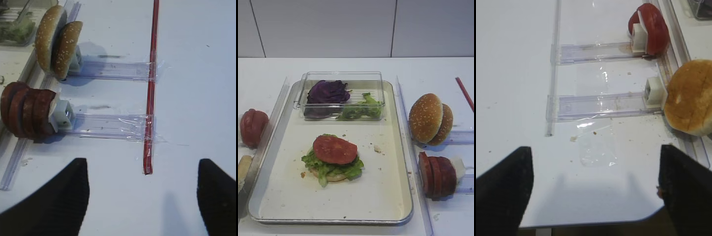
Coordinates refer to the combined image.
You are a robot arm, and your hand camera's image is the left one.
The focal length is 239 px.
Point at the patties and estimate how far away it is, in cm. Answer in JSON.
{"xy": [26, 110], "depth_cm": 28.0}
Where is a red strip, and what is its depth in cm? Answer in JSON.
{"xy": [151, 94], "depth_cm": 37.1}
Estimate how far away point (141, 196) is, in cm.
28.0
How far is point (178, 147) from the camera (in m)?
0.317
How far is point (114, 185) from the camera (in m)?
0.287
